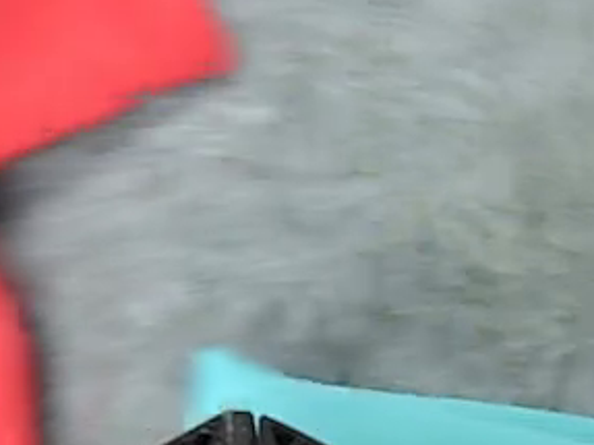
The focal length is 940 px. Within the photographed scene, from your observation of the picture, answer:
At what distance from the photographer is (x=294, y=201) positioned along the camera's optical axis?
16.4cm

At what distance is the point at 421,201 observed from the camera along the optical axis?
164 millimetres

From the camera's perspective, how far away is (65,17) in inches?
6.30

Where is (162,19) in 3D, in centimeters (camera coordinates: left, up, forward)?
(2.3, 3.4, 16.3)

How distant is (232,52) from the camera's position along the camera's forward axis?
0.166m

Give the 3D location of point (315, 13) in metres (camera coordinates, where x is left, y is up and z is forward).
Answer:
(-0.003, 0.036, 0.166)

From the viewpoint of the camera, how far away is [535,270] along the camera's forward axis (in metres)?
0.163

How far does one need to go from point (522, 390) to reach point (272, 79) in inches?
2.72

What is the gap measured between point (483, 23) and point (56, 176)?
78 mm

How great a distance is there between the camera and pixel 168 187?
0.537 ft

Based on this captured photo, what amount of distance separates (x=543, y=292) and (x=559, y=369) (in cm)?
1.4

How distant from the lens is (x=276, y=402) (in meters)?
0.157

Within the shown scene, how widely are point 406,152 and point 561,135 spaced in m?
0.027

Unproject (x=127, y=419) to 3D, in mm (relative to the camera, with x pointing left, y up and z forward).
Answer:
(29, -34, 160)

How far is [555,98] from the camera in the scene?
16.6 centimetres

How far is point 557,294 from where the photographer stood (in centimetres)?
16.3

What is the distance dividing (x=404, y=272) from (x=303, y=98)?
3.5 centimetres
